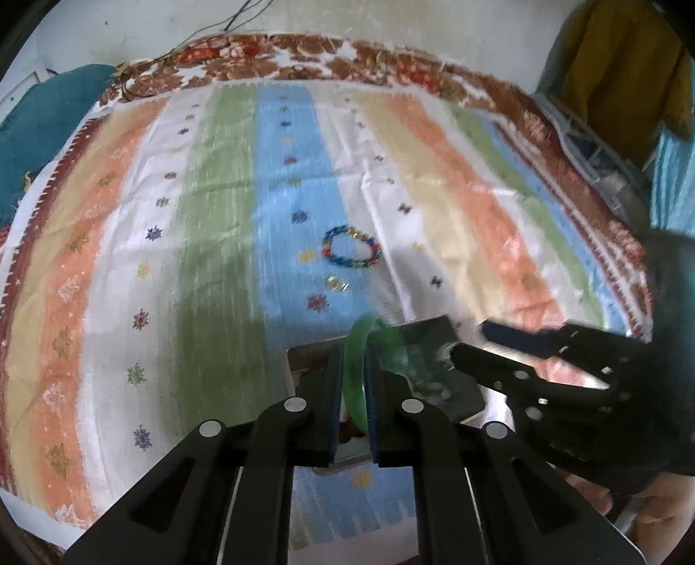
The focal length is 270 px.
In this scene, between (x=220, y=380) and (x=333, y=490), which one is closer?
(x=333, y=490)

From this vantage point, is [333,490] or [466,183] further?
[466,183]

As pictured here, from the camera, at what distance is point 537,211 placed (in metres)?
0.48

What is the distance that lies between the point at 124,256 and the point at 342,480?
13.13 inches

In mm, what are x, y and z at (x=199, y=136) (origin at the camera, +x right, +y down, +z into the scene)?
(-257, -254, 374)

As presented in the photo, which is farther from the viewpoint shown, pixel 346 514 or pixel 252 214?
pixel 252 214

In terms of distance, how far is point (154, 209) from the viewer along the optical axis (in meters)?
0.29

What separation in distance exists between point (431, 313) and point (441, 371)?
0.343 ft

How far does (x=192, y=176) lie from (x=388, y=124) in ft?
1.28

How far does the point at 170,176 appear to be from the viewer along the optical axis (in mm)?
323

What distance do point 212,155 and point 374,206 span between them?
266mm

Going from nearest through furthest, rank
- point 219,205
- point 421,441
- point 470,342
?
point 421,441 < point 470,342 < point 219,205

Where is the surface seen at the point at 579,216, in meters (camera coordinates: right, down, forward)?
(0.657, -0.192, 0.553)

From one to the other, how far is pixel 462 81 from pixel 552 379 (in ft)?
3.21

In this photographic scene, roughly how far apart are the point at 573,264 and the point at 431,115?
49.2cm

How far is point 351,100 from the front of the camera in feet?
1.73

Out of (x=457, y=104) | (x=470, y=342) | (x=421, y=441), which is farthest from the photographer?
(x=457, y=104)

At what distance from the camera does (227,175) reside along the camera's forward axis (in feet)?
1.13

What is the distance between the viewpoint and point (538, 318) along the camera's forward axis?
0.33m

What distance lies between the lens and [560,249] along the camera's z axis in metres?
0.43

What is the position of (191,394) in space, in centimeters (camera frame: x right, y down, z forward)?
(-13.7, 9.7, 19.7)

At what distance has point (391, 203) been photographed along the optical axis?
1.203 ft

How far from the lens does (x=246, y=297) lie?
0.861 ft
